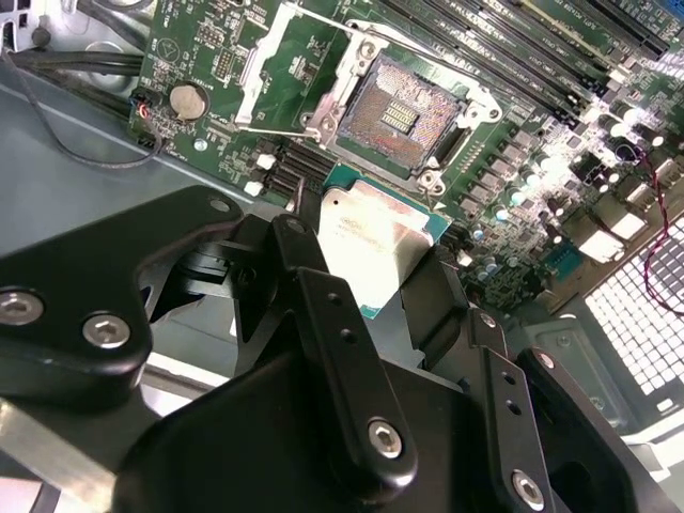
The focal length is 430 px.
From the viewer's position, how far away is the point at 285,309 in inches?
3.72

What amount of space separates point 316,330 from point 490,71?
0.682 feet

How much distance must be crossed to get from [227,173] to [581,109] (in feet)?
0.696

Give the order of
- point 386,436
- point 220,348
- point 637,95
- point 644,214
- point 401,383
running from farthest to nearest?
point 644,214 > point 637,95 > point 220,348 > point 401,383 > point 386,436

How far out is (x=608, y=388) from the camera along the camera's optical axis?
229mm

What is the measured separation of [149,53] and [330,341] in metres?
0.226

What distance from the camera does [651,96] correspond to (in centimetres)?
23.8

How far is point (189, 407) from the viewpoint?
0.065 meters

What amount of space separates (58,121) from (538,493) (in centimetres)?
28.3

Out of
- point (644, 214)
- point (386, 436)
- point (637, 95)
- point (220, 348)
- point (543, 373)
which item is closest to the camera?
point (386, 436)

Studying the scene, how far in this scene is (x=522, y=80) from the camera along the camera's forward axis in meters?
0.233

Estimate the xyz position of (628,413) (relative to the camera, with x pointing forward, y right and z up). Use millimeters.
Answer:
(218, 150, -83)

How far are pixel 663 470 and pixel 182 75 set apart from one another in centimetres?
31.8

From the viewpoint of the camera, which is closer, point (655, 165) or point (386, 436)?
point (386, 436)

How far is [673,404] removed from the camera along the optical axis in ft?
0.670

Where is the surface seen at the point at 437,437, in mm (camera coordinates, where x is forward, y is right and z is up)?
(81, 19, -35)

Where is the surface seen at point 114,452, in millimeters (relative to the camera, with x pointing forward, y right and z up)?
(58, -31, -28)

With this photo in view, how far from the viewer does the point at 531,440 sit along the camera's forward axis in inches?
3.22

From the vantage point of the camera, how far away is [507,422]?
83mm

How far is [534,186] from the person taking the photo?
270mm

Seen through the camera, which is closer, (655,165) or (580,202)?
(655,165)

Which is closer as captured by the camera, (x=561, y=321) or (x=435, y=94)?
(x=435, y=94)

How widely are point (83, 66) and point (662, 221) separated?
13.93 inches
